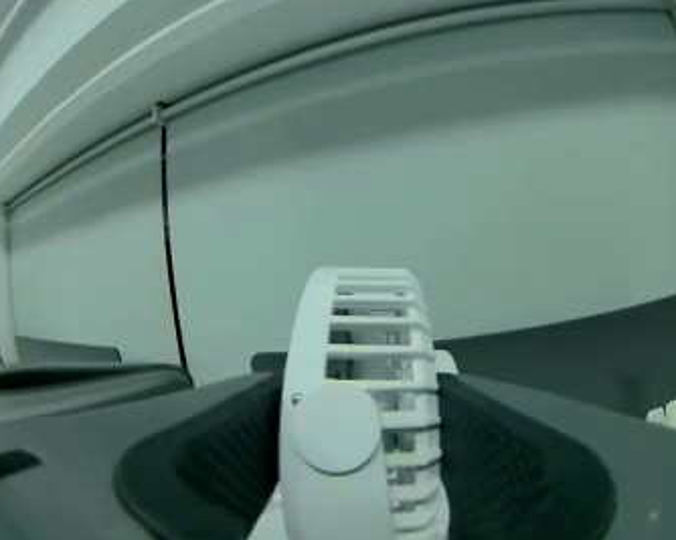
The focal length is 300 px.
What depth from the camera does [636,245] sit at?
541mm

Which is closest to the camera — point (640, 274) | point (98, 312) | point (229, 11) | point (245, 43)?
point (640, 274)

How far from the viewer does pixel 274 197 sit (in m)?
0.842

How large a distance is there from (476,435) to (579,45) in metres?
0.980

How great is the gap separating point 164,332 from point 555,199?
1263mm

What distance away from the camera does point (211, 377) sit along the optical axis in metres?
0.967

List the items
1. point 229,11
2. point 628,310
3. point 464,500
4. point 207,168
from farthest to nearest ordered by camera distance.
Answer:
point 207,168
point 229,11
point 628,310
point 464,500

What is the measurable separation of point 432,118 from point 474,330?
541 millimetres

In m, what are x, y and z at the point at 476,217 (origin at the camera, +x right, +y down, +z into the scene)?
(0.329, -0.121, 0.670)

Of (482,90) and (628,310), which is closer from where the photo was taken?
(628,310)

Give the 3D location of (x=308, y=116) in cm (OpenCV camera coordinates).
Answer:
(-8.9, -43.0, 79.2)

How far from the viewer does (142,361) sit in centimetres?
107.7

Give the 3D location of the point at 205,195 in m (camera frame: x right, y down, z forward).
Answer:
(-0.427, -0.231, 0.925)

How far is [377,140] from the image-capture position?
733mm

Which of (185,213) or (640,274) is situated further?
(185,213)

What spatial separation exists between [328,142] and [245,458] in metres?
0.804

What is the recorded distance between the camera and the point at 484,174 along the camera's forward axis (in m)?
0.654

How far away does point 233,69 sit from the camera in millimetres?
826

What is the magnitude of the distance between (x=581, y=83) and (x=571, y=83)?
0.029 metres

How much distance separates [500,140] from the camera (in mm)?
632

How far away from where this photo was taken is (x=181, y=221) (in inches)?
38.00

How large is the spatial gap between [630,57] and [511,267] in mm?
690

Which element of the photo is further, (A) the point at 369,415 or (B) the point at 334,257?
(B) the point at 334,257
